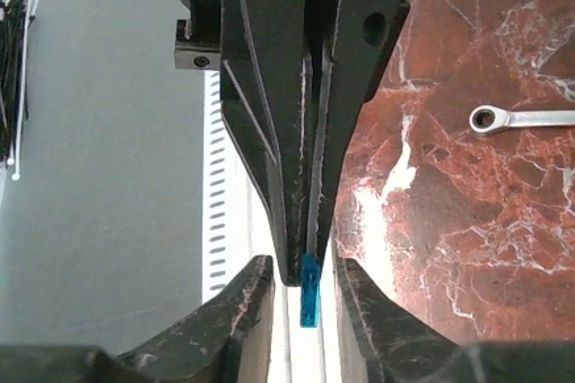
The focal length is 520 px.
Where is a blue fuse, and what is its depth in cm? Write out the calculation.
Pixel: (311, 270)
Edge pixels: (309, 327), (311, 256)
Size in pixels = sqrt((311 - 309)**2 + (327 - 256)**2) = 71 px
True size ~ 2.1 cm
Depth = focal length * true size / size in pixels = 520 * 2.1 / 71 = 15.4 cm
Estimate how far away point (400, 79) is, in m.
0.427
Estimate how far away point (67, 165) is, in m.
0.622
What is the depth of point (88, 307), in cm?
53.0
